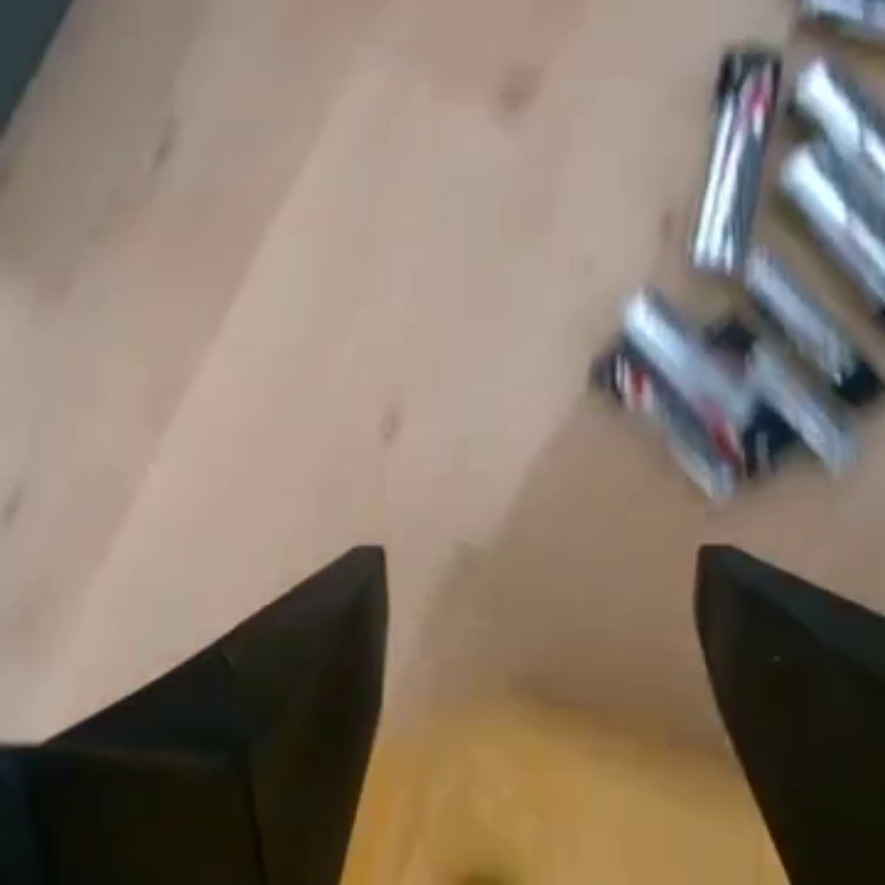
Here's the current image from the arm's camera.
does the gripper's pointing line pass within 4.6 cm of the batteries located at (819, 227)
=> no
